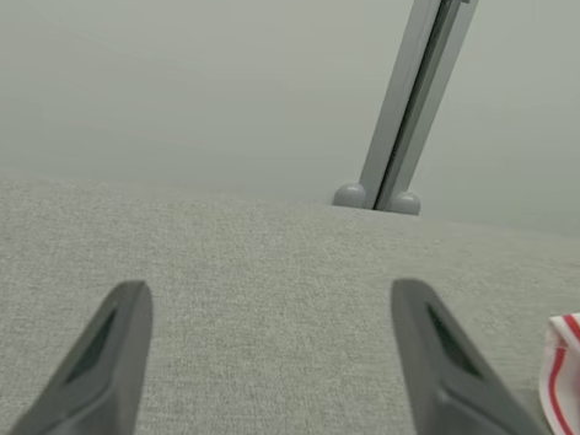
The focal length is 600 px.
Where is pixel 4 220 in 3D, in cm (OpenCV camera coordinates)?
(-14.6, 0.2, 30.6)

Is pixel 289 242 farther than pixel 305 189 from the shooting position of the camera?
No

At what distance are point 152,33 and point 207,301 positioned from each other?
44.0 centimetres

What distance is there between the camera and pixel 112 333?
0.088 m

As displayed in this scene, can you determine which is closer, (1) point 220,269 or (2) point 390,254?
(1) point 220,269

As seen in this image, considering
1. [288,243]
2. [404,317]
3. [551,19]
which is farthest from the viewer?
[551,19]

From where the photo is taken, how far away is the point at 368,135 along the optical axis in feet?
2.362

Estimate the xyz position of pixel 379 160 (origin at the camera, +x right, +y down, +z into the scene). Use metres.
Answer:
(0.108, -0.069, 0.740)

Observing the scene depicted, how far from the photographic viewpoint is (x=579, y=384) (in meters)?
0.234

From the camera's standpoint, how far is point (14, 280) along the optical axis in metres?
0.261

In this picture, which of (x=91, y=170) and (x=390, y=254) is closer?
(x=390, y=254)

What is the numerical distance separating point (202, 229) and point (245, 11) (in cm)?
36.7

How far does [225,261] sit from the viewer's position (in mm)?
307

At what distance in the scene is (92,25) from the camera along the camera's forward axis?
622 mm

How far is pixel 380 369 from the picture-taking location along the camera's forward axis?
25.0 centimetres

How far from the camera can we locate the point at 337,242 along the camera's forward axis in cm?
35.3

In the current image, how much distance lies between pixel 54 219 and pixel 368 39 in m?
0.446

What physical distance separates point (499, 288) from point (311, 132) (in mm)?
404

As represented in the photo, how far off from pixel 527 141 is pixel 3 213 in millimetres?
623

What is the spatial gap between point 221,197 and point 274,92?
320 millimetres

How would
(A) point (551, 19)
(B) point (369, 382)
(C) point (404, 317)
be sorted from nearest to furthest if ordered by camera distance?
(C) point (404, 317)
(B) point (369, 382)
(A) point (551, 19)

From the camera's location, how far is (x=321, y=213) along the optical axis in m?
0.390

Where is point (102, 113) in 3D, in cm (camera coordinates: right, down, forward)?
(-20.6, -11.4, 66.8)
